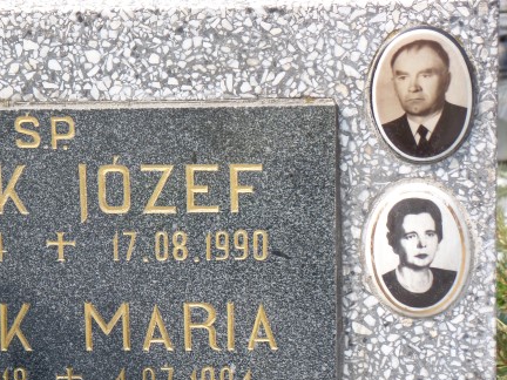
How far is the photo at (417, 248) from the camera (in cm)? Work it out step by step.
Edge pixels: (417, 179), (417, 318)
Real size ≈ 12.0 cm
Size in pixels = 318 - 179 = 139 px
Focal length ≈ 3060 px
Depth = focal length × real size / size in pixels = 3060 × 12.0 / 139 = 264.2 cm
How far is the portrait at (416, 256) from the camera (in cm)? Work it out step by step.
Edge pixels: (417, 179), (416, 317)
Real size ≈ 11.9 cm
Size in pixels = √((417 - 416)² + (317 - 179)²) = 138 px
Depth = focal length × real size / size in pixels = 3060 × 11.9 / 138 = 263.9 cm
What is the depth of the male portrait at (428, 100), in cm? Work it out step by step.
Edge pixels: (425, 39), (425, 159)
Real size ≈ 10.2 cm
Size in pixels = 159 - 39 = 120 px
Depth = focal length × real size / size in pixels = 3060 × 10.2 / 120 = 260.1 cm
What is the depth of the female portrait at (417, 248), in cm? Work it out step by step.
Edge pixels: (417, 179), (417, 317)
Real size ≈ 11.9 cm
Size in pixels = 317 - 179 = 138 px
Depth = focal length × real size / size in pixels = 3060 × 11.9 / 138 = 263.9 cm
